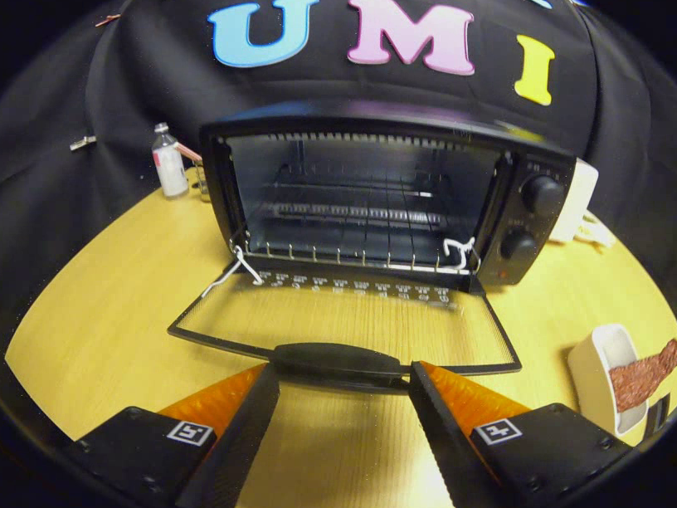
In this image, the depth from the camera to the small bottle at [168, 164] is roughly 0.426 metres.
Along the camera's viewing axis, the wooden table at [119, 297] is 0.279 metres out.
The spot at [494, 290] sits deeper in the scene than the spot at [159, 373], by 0.078 metres.
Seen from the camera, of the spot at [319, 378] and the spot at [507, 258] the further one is the spot at [507, 258].
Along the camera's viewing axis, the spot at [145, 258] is 0.342 metres out.
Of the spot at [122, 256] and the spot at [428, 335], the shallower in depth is the spot at [428, 335].
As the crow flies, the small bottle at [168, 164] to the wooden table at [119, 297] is 0.305 metres.
